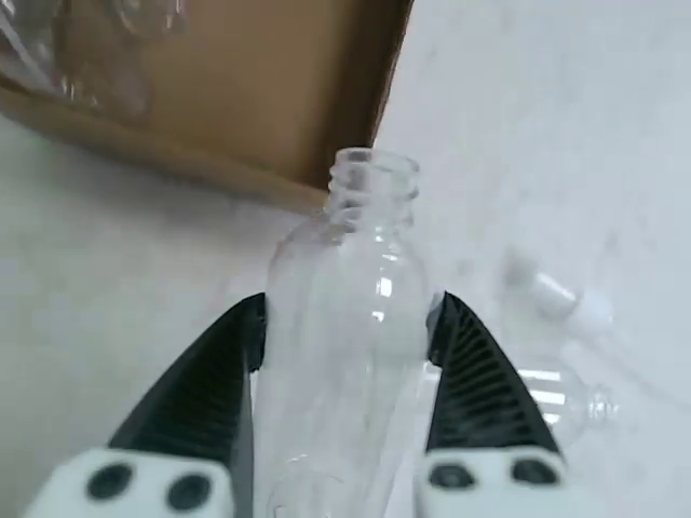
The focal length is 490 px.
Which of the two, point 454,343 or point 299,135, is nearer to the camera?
point 454,343

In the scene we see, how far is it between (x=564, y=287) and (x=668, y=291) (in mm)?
55

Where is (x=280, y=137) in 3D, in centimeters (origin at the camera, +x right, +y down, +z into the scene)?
(-3.9, -6.2, 24.9)

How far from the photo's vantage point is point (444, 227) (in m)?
0.250

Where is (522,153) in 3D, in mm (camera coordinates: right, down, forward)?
(87, -55, 255)

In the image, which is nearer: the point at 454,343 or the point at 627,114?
the point at 454,343

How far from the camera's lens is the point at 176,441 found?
83 mm

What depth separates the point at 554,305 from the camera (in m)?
0.248

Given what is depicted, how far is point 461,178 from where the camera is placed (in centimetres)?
25.3

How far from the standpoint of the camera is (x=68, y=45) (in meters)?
0.227

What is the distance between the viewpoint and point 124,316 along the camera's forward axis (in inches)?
9.30

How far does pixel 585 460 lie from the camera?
0.787 feet

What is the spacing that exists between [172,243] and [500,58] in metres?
0.195

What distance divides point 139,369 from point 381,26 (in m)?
0.212

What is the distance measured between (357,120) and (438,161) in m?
0.047

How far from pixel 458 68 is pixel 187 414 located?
22.9cm

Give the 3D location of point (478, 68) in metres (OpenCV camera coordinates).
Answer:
(0.065, -0.101, 0.259)

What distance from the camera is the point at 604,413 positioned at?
243mm

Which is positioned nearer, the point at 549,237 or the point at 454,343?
the point at 454,343

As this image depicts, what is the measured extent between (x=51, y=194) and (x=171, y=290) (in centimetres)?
7.6

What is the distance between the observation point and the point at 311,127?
0.822 feet
